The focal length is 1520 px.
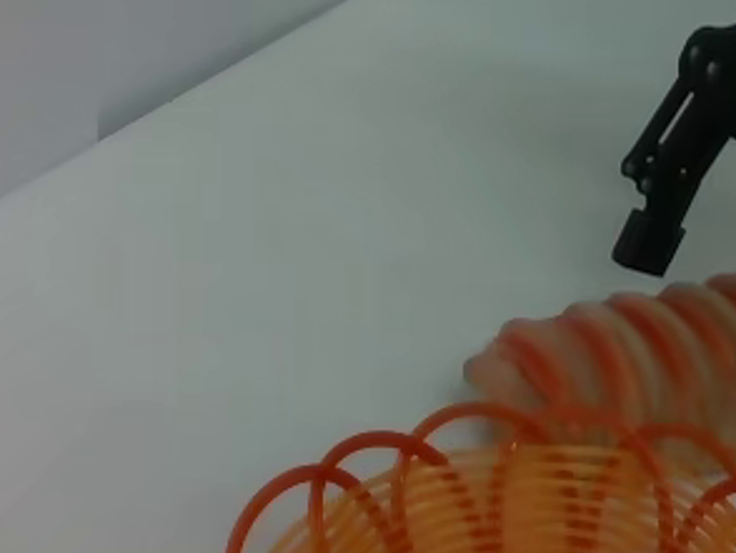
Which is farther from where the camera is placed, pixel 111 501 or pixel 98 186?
pixel 98 186

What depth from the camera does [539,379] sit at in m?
0.412

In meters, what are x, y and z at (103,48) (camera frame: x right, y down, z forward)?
(-0.100, -0.087, 0.580)

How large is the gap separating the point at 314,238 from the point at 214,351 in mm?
79

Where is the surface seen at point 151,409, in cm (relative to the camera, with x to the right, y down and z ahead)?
(-6.3, 3.9, 44.9)

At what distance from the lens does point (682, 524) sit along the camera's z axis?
1.178ft

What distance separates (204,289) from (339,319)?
48 mm

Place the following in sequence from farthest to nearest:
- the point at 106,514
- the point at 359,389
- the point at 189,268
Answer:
the point at 189,268
the point at 359,389
the point at 106,514

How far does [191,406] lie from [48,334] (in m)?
0.060

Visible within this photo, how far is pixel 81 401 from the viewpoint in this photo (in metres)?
0.451

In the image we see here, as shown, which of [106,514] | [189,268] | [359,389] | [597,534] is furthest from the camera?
[189,268]

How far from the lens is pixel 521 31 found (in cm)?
72.1

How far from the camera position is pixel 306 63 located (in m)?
0.674

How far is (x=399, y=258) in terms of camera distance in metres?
0.529

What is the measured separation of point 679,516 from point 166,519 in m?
0.135

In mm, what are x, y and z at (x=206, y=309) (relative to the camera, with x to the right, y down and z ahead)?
(-53, 11, 497)

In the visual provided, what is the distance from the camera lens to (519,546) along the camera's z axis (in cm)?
36.1

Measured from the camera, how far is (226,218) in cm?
54.9

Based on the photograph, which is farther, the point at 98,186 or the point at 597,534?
the point at 98,186

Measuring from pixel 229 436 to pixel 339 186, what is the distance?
0.161 metres

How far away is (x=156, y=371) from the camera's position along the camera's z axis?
46.5cm

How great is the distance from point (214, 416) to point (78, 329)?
64 mm

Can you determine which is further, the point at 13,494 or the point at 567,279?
the point at 567,279
